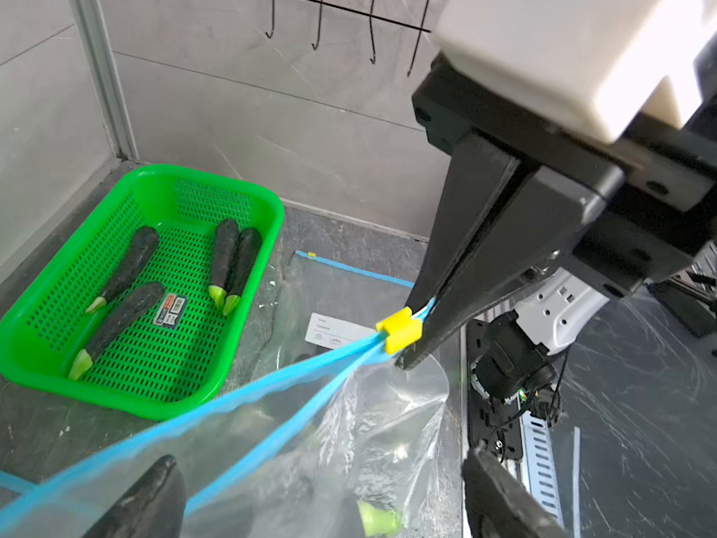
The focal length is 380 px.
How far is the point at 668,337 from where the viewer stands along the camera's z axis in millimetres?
744

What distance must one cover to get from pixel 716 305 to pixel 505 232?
841mm

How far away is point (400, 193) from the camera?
0.798 m

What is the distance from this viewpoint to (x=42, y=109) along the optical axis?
579mm

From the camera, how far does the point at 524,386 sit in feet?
1.677

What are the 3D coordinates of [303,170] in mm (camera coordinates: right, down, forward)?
(-119, -193, 791)

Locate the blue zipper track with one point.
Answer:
(156, 434)

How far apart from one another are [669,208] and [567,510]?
52.1 centimetres

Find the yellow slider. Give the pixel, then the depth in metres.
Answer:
(399, 329), 0.133 metres

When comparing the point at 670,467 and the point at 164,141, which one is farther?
the point at 164,141

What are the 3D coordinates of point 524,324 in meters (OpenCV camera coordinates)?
(0.193, 0.061, 0.475)

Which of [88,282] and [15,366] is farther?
[88,282]

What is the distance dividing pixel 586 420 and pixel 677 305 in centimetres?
34.7

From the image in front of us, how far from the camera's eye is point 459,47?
0.224ft

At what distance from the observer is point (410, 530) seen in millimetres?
462

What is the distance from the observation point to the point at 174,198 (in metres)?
0.655

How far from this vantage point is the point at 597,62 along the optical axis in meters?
0.064

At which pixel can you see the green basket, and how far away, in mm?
(2, 350), 389 mm

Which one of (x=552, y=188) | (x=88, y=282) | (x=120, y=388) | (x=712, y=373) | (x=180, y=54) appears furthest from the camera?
(x=712, y=373)

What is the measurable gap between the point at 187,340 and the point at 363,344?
0.485 m
